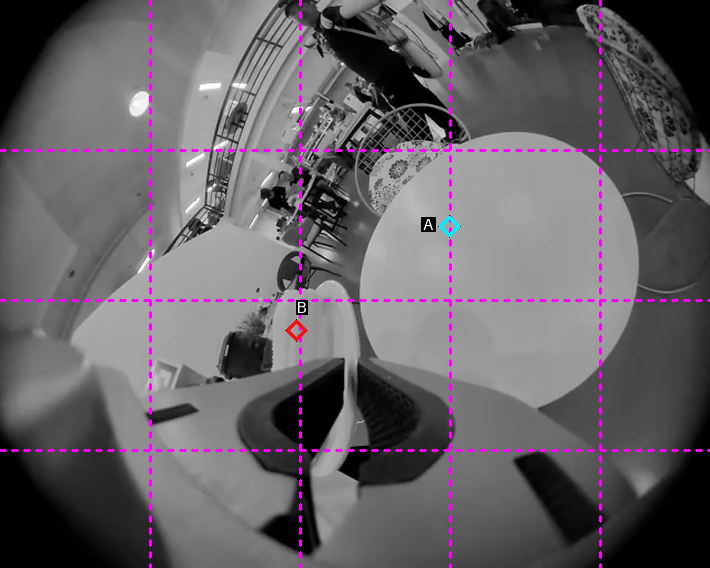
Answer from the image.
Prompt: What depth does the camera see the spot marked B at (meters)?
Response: 0.125 m

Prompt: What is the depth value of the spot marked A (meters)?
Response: 0.268 m

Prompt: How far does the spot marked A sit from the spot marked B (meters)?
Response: 0.292 m

